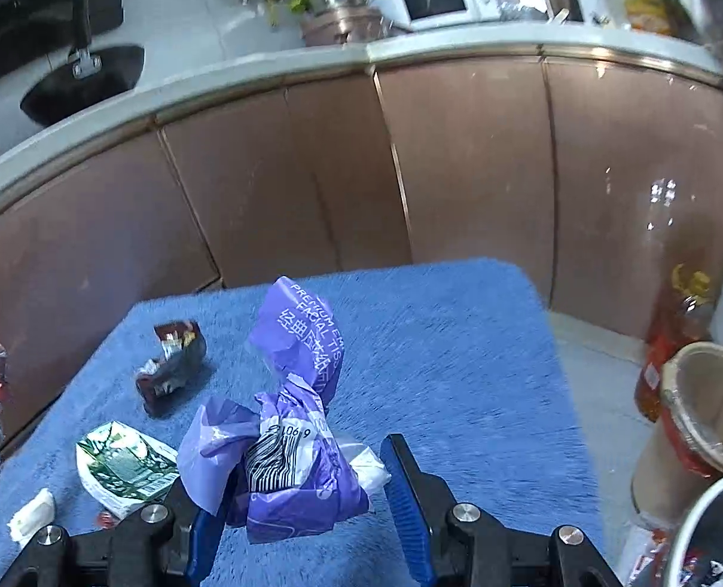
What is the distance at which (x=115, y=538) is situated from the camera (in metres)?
0.049

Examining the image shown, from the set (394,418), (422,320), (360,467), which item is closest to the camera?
(360,467)

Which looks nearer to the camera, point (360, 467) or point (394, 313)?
point (360, 467)

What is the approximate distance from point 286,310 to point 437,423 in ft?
0.532

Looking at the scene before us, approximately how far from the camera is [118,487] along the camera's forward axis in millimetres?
198

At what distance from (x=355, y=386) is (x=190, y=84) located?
1.858 feet

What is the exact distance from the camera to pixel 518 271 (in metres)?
0.388

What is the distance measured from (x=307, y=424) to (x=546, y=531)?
168mm

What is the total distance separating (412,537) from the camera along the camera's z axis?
0.071 metres

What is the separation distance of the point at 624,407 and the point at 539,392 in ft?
2.227

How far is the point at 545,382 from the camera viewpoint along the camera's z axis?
0.828ft

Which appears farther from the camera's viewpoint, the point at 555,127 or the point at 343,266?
the point at 343,266

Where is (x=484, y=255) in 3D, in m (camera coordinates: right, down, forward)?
(0.335, -0.109, 0.960)

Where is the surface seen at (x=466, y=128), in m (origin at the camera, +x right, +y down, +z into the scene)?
(0.257, -0.397, 0.795)

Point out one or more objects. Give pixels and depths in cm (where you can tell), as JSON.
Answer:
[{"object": "tan paper tub", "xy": [716, 406]}, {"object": "crumpled purple tissue pack", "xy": [298, 460], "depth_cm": 8.8}]

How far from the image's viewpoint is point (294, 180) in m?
0.746

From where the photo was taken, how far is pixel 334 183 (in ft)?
2.741

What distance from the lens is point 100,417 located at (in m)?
0.312
